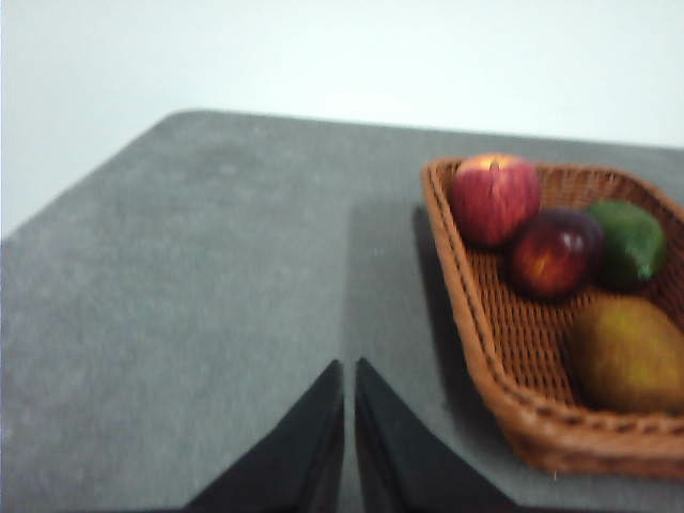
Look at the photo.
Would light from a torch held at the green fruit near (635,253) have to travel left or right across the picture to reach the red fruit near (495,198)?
left
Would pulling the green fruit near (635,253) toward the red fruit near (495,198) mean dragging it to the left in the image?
yes
